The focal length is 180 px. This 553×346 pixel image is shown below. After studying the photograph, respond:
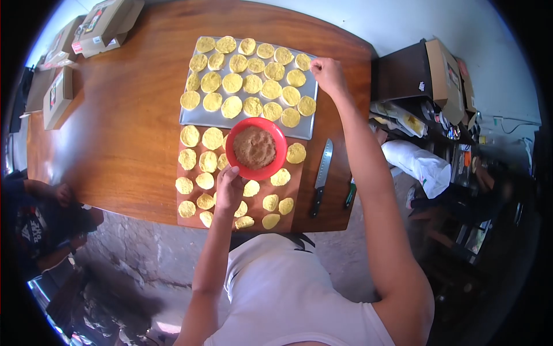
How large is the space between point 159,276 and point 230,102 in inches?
76.76

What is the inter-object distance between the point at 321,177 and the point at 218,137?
1.293ft

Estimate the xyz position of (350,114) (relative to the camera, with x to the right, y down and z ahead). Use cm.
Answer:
(16.3, -12.4, 34.9)

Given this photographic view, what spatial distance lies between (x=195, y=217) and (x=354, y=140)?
1.765 ft

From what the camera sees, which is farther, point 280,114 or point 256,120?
point 280,114

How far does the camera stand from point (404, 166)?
1.33 metres

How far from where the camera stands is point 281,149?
0.43m

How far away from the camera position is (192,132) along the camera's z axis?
49.2cm

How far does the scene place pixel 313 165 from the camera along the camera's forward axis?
2.128ft

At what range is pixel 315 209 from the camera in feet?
2.22

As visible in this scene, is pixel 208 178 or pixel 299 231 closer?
pixel 208 178

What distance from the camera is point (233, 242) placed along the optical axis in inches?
21.28

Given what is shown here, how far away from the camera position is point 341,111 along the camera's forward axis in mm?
364

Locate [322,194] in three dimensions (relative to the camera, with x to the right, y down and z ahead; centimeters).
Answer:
(18.2, 9.0, 67.2)

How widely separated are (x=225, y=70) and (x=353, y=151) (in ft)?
1.56

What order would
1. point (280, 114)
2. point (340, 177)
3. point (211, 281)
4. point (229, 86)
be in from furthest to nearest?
point (340, 177) > point (280, 114) > point (229, 86) > point (211, 281)

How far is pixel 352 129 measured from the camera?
14.04 inches

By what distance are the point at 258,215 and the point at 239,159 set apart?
0.26 metres

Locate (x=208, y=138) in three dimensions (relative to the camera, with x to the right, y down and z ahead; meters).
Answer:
(-0.205, -0.102, 0.505)

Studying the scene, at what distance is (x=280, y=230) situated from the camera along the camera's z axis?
618 mm

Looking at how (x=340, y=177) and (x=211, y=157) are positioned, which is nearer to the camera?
(x=211, y=157)

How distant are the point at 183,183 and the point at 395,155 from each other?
1.76 metres

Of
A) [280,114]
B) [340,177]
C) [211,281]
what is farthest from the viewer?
[340,177]
